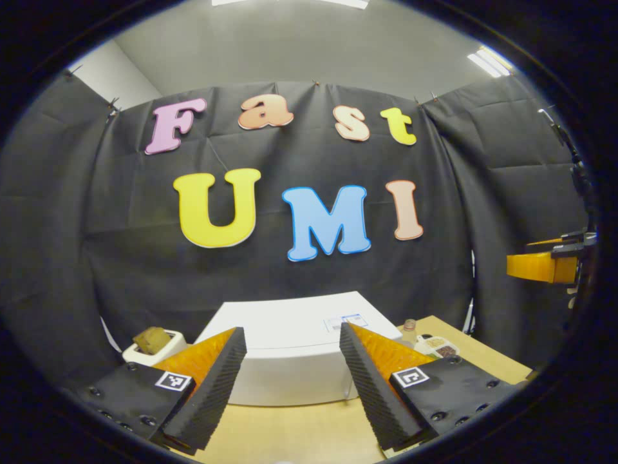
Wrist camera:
Q1. Is the spot at column 241, row 145 in front of the microwave oven at pixel column 290, row 361, as seen from the camera? Reply YES or NO.
A1. NO

Q2. Which of the spot at column 151, row 341 and the spot at column 234, row 212 is at the greater distance from the camera?
A2. spot at column 234, row 212

Q3. In this picture, how far from the camera is the spot at column 395, row 256 (inches)?
A3. 34.1

Q4. Depth reading at the spot at column 180, row 200 (inches)?
A4. 26.2

Q5. Depth estimate for the spot at column 356, row 240, please. [inches]
A5. 33.1

Q6. Distance of the spot at column 220, row 139 from the lens (inches)?
A6. 29.2

